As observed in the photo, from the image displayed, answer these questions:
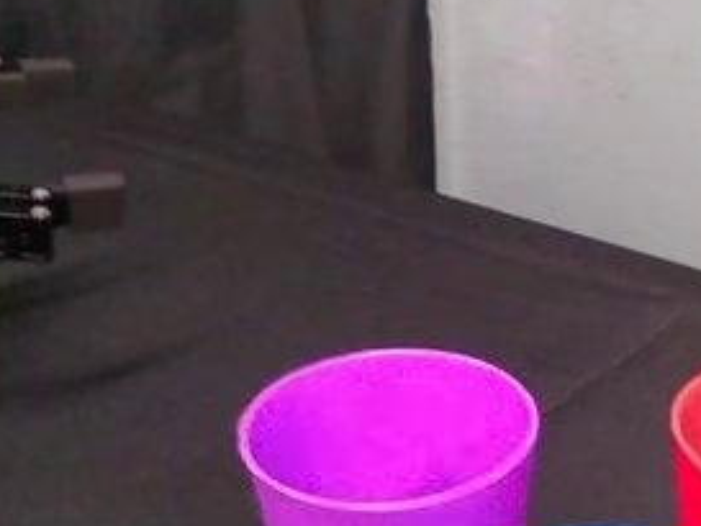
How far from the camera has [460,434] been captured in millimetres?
246

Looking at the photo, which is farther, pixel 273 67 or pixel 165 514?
pixel 273 67

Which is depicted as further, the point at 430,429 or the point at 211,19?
the point at 211,19

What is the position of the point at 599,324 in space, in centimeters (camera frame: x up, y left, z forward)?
(-2.7, -10.7, 42.7)

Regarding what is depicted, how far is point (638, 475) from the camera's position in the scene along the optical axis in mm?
325

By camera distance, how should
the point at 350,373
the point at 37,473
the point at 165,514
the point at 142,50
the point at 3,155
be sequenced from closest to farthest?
the point at 350,373 < the point at 165,514 < the point at 37,473 < the point at 3,155 < the point at 142,50

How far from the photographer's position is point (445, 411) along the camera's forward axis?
247 mm

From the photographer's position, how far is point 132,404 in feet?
1.32

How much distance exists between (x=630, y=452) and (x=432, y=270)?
0.18 meters

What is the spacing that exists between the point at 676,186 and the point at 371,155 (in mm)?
280

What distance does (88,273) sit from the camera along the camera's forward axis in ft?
1.72

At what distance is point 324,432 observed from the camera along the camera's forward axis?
24.7 centimetres

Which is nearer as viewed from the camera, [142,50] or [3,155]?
[3,155]

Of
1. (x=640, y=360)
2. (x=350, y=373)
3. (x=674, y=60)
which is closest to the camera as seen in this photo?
(x=350, y=373)

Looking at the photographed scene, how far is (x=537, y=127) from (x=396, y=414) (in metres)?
0.69

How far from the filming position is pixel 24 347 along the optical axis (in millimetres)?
454

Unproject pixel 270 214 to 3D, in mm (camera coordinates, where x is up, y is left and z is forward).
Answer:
(26, 42, 583)

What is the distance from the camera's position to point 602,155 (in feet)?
2.80

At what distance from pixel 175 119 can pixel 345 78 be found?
0.616ft

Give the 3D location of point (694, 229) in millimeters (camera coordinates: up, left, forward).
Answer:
(28, -282, 803)

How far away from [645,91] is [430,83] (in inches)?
7.98

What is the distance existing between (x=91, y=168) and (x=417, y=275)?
28.1 cm

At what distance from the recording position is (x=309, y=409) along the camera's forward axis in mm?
243
